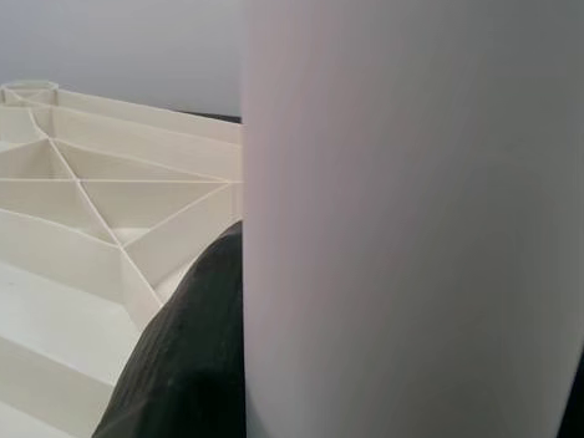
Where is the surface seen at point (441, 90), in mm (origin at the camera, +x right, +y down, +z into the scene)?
(14, -12, 44)

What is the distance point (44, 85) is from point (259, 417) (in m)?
0.459

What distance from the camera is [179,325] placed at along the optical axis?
0.064m

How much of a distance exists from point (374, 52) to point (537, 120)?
1.7 centimetres

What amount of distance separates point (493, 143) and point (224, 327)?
0.123 feet

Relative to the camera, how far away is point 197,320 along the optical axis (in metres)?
0.064

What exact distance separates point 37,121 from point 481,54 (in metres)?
0.431

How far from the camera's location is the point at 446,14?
0.041m

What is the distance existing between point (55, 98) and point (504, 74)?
433mm

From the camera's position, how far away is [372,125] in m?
0.047

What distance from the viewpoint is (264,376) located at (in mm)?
57

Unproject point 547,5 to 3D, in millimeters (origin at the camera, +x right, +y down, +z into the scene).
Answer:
(22, -18, 41)

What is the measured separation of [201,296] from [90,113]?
35.5 centimetres

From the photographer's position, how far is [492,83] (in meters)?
0.043

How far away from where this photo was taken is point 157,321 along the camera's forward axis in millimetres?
67

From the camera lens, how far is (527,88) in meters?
0.044

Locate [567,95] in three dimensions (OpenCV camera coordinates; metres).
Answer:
(0.026, -0.012, 0.044)

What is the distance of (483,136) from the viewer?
0.046 meters
